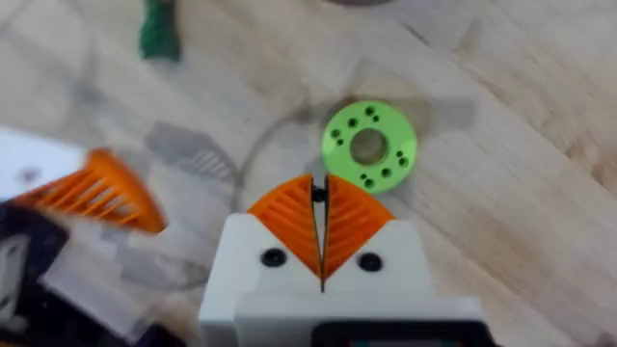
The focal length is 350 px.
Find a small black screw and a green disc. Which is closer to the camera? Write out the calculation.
Small black screw: at (273, 256), depth ≈ 14.5 cm
Green disc: at (367, 119), depth ≈ 32.5 cm
Depths: 14.5 < 32.5
Answer: small black screw
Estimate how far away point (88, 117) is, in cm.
35.1
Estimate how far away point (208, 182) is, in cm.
35.9
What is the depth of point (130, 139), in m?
0.354
